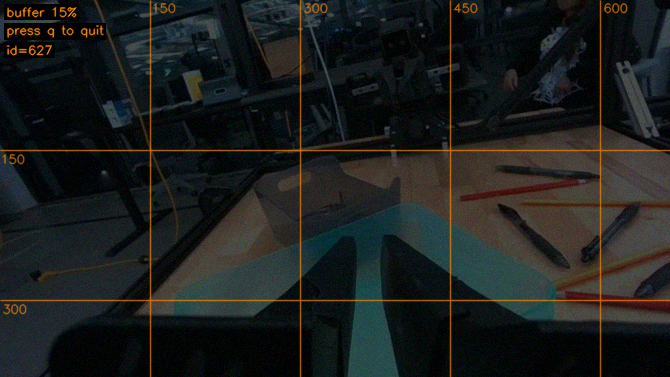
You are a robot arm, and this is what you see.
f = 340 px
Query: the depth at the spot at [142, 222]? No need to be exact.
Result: The camera is 266 cm from the spot at [142, 222].
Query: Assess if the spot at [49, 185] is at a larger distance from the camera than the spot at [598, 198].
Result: yes
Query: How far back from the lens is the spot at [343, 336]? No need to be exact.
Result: It's 6 cm away.
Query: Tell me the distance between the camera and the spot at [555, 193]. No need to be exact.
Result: Somewhere near 46 cm.
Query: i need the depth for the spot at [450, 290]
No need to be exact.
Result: It's 7 cm away.
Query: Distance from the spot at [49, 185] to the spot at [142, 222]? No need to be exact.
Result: About 207 cm, straight-line.
